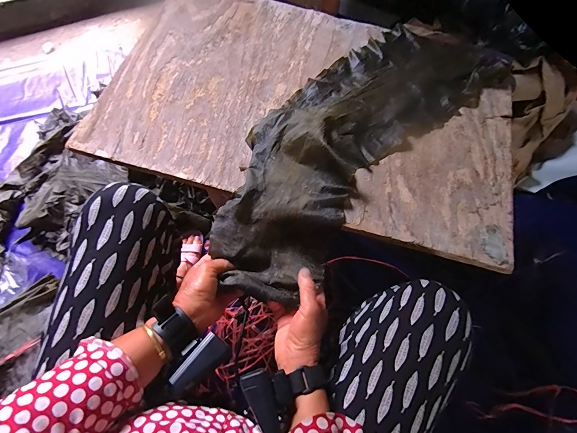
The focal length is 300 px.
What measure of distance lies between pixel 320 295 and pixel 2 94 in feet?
4.144

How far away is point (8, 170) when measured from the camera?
0.902 meters

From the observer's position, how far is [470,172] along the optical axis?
0.494 metres

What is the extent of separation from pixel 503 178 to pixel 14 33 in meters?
1.652

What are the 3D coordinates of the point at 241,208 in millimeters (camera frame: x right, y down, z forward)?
(-69, -11, 443)

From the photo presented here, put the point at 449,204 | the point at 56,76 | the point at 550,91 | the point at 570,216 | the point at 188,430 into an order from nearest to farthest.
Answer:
1. the point at 188,430
2. the point at 449,204
3. the point at 550,91
4. the point at 570,216
5. the point at 56,76

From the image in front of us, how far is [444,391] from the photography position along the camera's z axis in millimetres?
348

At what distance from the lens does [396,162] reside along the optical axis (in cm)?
49.6

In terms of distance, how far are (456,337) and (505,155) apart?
335mm

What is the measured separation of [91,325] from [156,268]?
3.76 inches

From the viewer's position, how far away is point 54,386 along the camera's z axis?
0.279m

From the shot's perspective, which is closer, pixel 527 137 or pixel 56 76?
pixel 527 137

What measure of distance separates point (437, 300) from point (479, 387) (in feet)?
1.790

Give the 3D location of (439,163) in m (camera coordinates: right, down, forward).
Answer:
(0.248, -0.087, 0.498)

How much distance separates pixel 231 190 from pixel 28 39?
126.0cm

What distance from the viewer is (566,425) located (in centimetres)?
69.7

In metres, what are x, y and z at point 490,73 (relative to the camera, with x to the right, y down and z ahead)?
(0.373, -0.265, 0.560)

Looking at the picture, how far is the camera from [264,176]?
18.42 inches

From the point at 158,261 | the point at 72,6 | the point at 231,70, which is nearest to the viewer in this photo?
the point at 158,261

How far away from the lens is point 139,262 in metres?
0.381

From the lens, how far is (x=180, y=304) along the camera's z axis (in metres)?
0.374

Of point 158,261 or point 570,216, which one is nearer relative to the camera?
point 158,261

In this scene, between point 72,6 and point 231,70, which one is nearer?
point 231,70
